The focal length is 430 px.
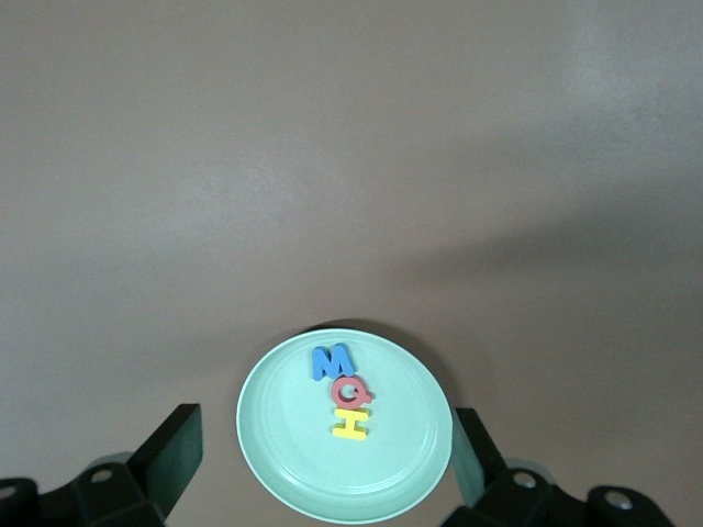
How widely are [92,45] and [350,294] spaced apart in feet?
1.02

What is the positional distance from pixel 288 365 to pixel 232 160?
19.3 centimetres

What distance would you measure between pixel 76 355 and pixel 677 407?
575 millimetres

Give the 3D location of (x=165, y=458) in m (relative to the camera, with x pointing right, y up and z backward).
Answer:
(-0.054, -0.054, -0.121)

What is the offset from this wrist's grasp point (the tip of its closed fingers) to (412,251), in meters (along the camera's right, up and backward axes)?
(0.061, 0.076, -0.210)

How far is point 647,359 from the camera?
14.68 inches

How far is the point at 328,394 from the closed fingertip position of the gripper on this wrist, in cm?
25.0

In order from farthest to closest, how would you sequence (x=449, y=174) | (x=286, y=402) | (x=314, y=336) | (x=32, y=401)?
(x=32, y=401) → (x=286, y=402) → (x=314, y=336) → (x=449, y=174)

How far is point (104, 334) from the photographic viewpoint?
1.379ft

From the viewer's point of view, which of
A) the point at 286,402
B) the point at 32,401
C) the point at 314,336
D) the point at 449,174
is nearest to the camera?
the point at 449,174

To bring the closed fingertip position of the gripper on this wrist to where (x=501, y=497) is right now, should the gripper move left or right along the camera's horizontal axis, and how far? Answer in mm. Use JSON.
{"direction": "right", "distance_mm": 44}

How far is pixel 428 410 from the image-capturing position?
0.39 meters

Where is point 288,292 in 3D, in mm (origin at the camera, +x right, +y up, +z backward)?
(-61, -22, -393)

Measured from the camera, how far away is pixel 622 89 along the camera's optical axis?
331 mm

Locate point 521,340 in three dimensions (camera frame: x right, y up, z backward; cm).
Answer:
(14.9, -6.5, -38.1)

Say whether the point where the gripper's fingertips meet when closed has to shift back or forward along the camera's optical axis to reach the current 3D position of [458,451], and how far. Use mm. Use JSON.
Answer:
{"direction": "back", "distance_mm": 23}

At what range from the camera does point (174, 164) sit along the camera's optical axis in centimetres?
37.8

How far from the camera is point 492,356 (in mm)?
386

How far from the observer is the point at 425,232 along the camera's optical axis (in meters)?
0.37

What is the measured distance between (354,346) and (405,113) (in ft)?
0.68

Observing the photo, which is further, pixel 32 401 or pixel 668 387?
pixel 32 401

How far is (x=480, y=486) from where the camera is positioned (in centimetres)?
11.5

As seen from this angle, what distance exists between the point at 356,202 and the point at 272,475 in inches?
10.90

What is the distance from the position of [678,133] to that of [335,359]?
338 millimetres

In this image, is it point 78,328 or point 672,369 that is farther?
point 78,328

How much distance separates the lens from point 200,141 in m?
0.37
